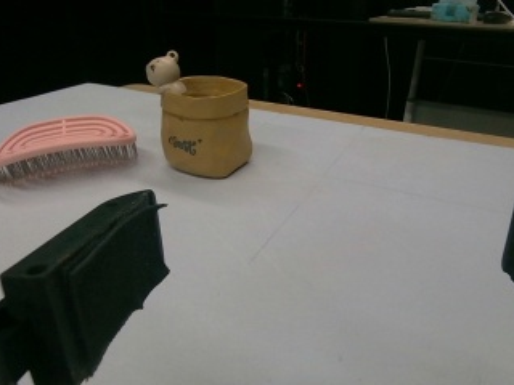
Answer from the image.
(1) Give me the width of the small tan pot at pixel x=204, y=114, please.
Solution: roughly 7.5cm
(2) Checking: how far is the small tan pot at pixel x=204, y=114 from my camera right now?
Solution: roughly 28.9cm
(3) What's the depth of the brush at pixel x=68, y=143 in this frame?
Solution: roughly 30.5cm
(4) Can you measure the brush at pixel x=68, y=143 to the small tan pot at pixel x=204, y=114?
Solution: roughly 12.8cm
